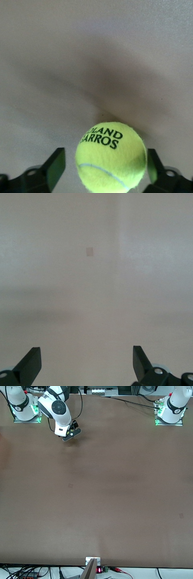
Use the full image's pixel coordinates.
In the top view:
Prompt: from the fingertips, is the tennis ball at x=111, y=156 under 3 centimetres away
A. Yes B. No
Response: B

